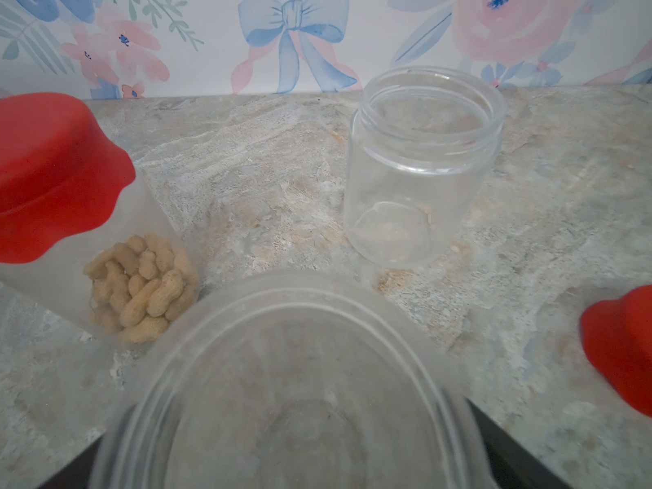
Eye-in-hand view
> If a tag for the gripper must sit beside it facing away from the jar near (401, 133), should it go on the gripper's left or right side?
Left.
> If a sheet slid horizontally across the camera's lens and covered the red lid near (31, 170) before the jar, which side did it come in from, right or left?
Left.
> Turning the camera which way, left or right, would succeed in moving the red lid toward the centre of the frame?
Left.
